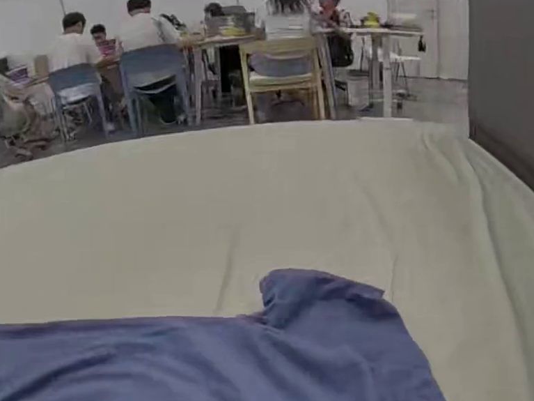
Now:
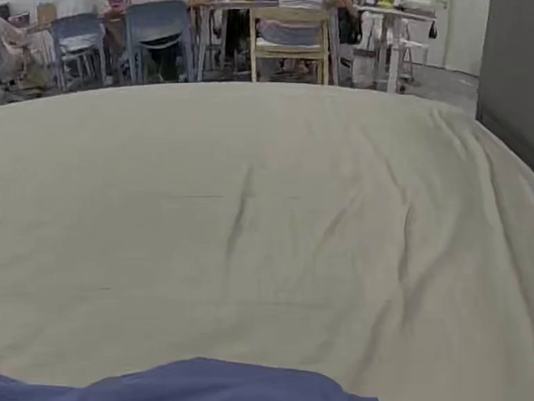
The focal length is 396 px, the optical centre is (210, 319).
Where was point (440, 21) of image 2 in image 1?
[428, 33]
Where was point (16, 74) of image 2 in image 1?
[19, 129]
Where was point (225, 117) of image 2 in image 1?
[216, 168]
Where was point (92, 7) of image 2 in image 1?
[85, 57]
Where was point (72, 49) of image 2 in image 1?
[71, 99]
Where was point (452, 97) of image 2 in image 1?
[448, 111]
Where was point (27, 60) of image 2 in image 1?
[29, 113]
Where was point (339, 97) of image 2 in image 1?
[331, 130]
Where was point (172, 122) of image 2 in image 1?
[165, 178]
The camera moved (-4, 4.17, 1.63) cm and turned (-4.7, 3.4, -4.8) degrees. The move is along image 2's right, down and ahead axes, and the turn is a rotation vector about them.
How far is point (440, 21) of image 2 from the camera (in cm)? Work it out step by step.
Same point in image 1: (428, 33)
Lens distortion: too large to triangulate
Depth ≈ 397.7 cm
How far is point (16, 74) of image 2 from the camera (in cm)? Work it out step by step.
Same point in image 1: (19, 129)
Lens distortion: too large to triangulate
Depth ≈ 311.5 cm
